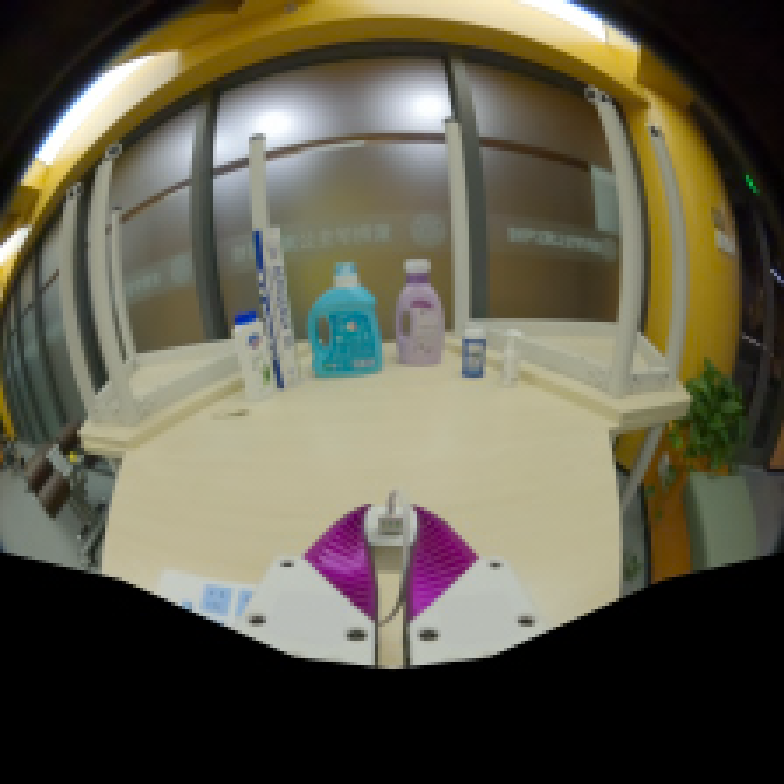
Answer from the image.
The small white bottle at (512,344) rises 4.8 in from the table.
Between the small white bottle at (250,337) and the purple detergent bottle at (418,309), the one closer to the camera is the small white bottle.
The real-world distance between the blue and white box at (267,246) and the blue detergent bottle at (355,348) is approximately 12.6 in.
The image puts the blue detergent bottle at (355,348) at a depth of 28.8 in.
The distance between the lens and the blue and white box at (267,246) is 22.7 in.
